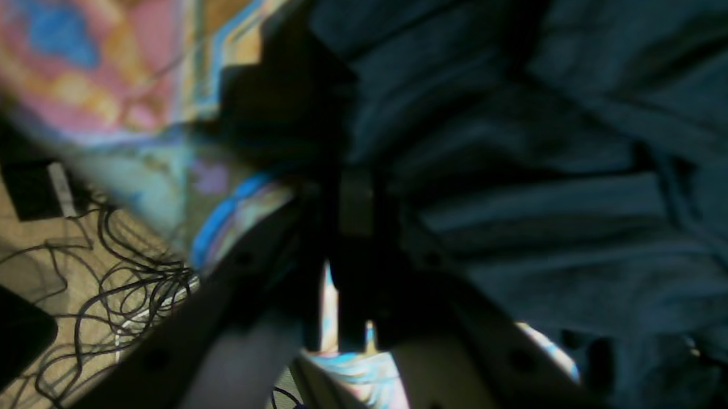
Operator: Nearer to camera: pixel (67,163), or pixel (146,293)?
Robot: Measured from the camera, the closer of pixel (67,163) and pixel (146,293) is pixel (67,163).
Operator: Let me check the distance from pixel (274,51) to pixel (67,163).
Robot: The real-world distance between pixel (274,51) and pixel (67,163) is approximately 0.066m.
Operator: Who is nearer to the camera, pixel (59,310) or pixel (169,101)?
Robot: In this photo, of pixel (59,310) and pixel (169,101), the one closer to the camera is pixel (169,101).
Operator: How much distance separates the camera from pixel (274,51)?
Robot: Pixel (274,51) appears at a camera distance of 0.131m.
